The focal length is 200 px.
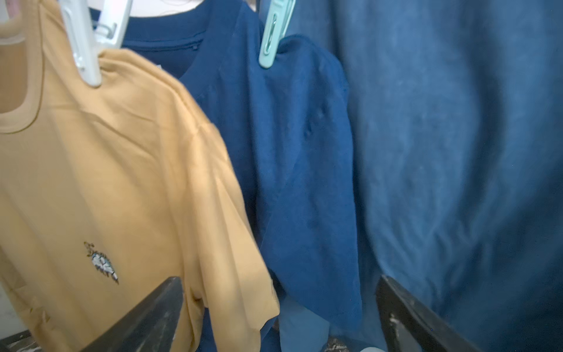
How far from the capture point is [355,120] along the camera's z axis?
174mm

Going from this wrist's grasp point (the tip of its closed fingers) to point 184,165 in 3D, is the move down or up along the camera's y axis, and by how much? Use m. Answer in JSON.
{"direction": "up", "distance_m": 0.056}

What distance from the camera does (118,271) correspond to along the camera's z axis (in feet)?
0.622

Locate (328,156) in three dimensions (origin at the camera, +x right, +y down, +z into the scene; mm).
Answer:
(41, -15, 165)

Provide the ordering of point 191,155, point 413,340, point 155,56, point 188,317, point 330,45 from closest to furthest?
point 413,340 → point 191,155 → point 330,45 → point 155,56 → point 188,317

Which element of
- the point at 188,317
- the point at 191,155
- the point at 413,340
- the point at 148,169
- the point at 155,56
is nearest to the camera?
the point at 413,340

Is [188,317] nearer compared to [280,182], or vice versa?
[280,182]

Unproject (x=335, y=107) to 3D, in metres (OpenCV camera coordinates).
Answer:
(0.045, -0.052, 0.159)

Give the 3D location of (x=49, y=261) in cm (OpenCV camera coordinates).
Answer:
(-26.3, 9.2, 22.4)

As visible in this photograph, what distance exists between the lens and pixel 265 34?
0.165 m

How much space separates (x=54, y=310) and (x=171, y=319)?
32.3 cm

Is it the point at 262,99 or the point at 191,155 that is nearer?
the point at 191,155

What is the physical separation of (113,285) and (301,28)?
0.995ft

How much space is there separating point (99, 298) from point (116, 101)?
230 millimetres

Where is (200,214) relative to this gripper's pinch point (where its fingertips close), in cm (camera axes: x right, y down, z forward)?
(-4.9, -2.8, 2.8)

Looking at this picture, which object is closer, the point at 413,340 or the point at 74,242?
the point at 413,340

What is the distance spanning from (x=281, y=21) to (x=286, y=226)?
0.528 ft

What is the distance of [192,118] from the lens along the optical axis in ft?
0.378

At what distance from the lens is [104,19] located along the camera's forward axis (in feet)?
0.377

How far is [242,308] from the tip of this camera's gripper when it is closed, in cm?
9.8

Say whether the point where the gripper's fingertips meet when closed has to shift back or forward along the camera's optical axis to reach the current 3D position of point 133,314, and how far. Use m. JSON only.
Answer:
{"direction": "back", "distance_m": 0.026}

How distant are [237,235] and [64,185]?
6.14 inches

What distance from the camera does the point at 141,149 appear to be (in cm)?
13.8

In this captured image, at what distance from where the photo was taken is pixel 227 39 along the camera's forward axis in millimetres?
173

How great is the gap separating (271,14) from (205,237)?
0.166m

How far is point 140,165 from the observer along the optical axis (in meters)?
0.145

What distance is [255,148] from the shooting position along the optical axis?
0.180 meters
